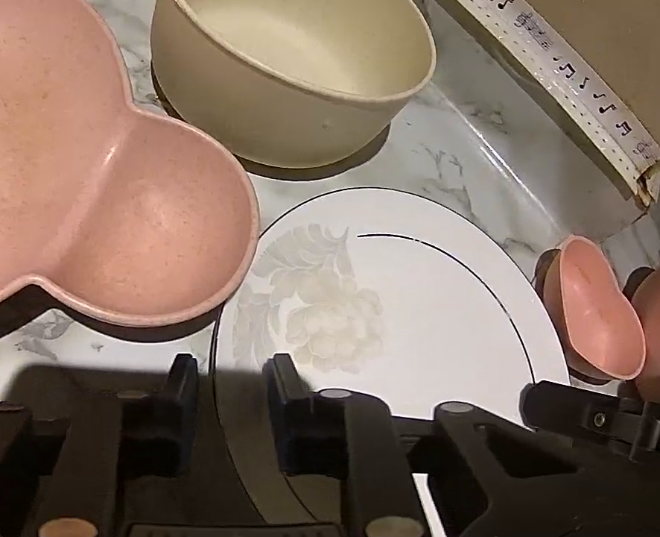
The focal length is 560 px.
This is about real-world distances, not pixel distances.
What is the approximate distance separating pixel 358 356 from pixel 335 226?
48 mm

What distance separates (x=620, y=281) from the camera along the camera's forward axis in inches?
12.27

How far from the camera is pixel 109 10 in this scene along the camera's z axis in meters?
0.221

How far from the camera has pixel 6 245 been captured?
0.515 feet

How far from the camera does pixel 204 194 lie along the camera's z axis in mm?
173

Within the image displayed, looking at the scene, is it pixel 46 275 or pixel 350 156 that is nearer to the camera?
pixel 46 275

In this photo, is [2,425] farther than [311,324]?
No

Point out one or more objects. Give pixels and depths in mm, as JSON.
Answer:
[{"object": "white plate", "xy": [395, 290], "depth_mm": 213}]

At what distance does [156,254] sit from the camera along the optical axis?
0.167 metres

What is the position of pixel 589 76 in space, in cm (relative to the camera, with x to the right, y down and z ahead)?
(13.9, -9.5, 25.7)

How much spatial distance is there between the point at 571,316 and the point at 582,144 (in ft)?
0.283

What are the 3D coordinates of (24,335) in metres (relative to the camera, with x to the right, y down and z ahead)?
(-0.091, 0.022, 0.150)

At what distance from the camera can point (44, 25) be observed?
176mm

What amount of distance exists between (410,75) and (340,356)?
11.4 cm

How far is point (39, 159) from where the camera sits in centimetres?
17.3

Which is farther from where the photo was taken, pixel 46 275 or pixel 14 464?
pixel 46 275

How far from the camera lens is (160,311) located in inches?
5.85

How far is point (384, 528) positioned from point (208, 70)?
15.3cm
